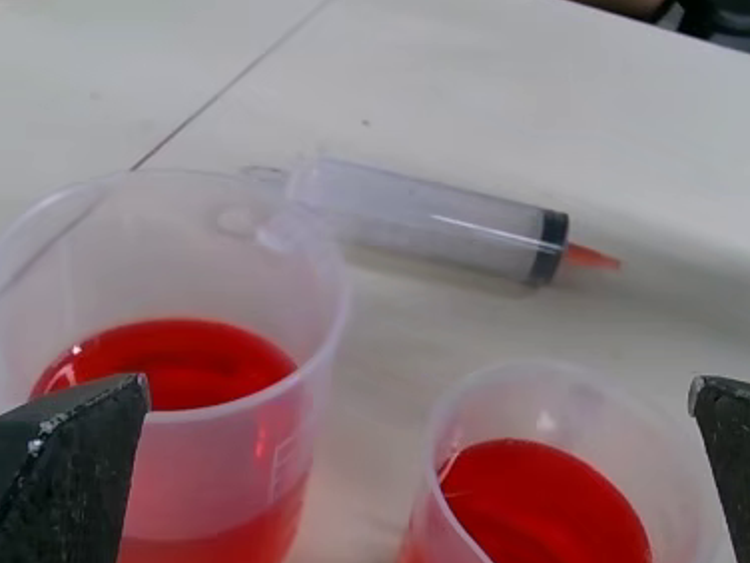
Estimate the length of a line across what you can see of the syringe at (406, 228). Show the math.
Physical span ≈ 3.8 cm
Opposite edges: (401, 255), (417, 179)
Apparent span = √((417 - 401)² + (255 - 179)²) = 78 px
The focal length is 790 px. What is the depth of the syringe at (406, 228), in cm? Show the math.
Distance = focal length × physical span / apparent span = 790 × 3.8 / 78 = 38.5 cm
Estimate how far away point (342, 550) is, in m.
0.258
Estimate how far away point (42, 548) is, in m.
0.069
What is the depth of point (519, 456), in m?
0.229
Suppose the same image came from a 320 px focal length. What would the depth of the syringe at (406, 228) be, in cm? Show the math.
Distance = focal length × physical span / apparent span = 320 × 3.8 / 78 = 15.6 cm
